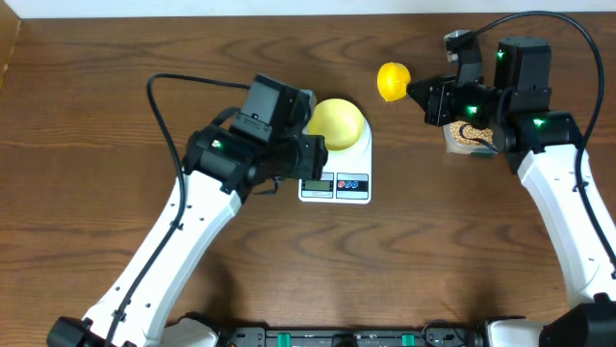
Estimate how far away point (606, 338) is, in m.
0.393
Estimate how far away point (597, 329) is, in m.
0.388
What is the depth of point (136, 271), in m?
0.415
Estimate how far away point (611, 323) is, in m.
0.387
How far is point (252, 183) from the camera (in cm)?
47.7
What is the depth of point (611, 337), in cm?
39.3
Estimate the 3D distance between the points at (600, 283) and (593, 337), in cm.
5.0
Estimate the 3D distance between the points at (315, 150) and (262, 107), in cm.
13.1
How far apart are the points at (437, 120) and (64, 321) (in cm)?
52.3
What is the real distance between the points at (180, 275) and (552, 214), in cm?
39.8
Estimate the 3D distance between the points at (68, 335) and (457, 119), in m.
0.557
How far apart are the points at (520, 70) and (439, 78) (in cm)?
13.9
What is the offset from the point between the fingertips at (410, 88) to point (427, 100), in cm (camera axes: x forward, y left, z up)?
-2.0, -2.3, -2.4
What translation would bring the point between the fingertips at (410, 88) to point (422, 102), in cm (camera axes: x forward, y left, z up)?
-2.6, -1.2, -2.8
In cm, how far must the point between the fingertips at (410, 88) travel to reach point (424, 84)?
4.1
